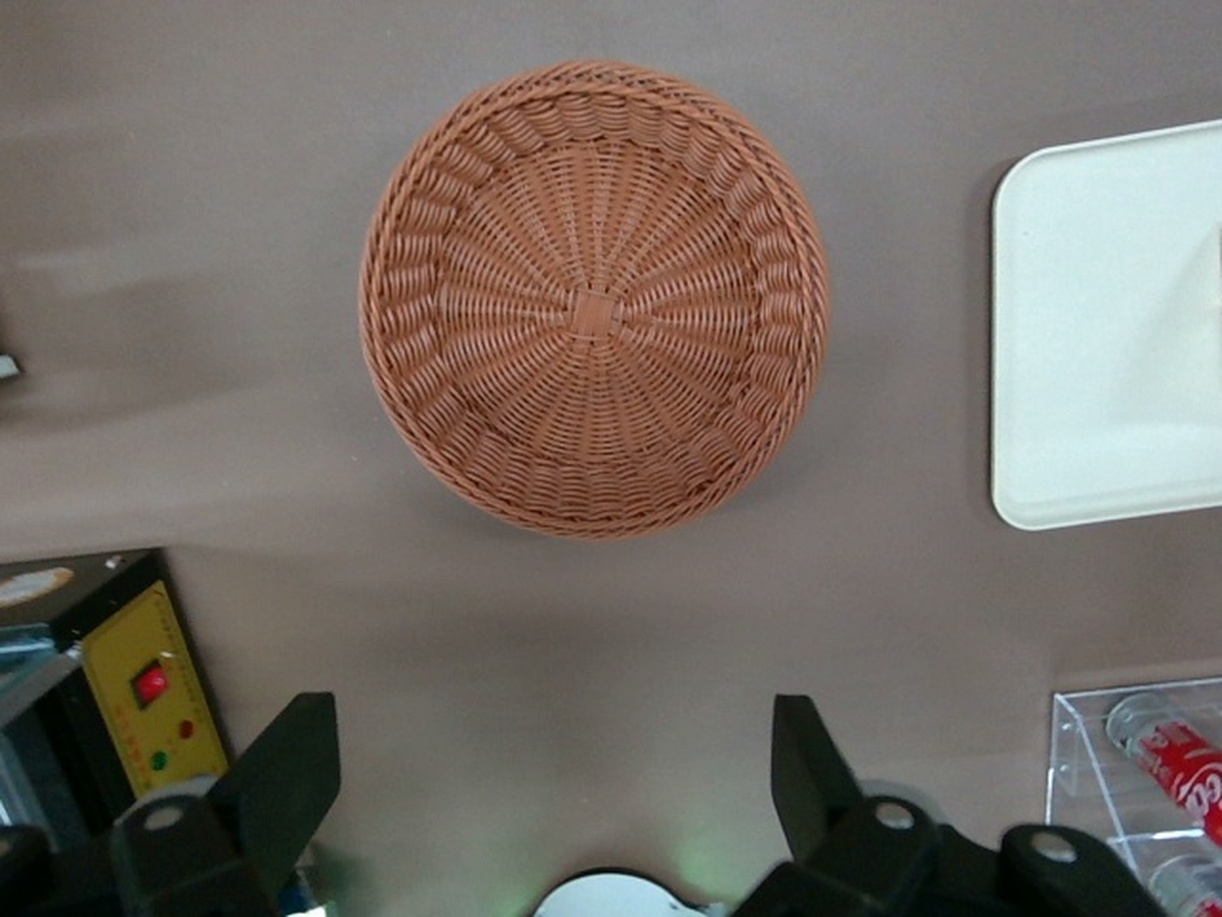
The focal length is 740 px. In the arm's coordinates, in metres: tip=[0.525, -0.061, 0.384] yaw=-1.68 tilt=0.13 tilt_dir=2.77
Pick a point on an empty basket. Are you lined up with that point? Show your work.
Empty basket: pixel (594, 318)
Where the gripper would land: (612, 390)
Error right in the image: about -0.012 m
Error up in the image: about 0.050 m
Image right, in the arm's axes = (cos(yaw), sin(yaw)) = (cos(-1.68), sin(-1.68)) = (-0.109, -0.994)
Image up, in the arm's axes = (-sin(yaw), cos(yaw)) = (0.994, -0.109)
Move = error right * image right + error up * image up = -0.012 * (-0.109, -0.994) + 0.050 * (0.994, -0.109) = (0.051, 0.006) m
New position = tip + move = (0.525, -0.061) + (0.051, 0.006) = (0.576, -0.055) m
Distance to move = sqrt(0.051^2 + 0.006^2) = 0.051 m
Lined up (within 0.02 m)? 0.051 >= 0.02, so no
